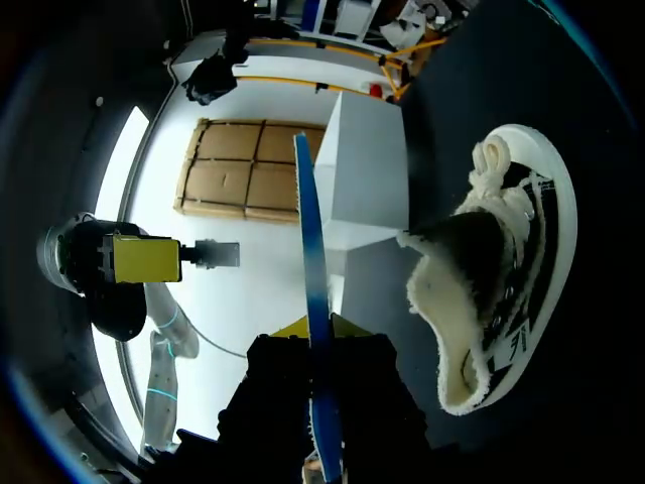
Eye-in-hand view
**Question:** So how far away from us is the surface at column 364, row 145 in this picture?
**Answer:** 1.2 feet

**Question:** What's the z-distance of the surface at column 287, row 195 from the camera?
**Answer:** 4.6 feet

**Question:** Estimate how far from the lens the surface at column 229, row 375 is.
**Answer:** 4.4 feet

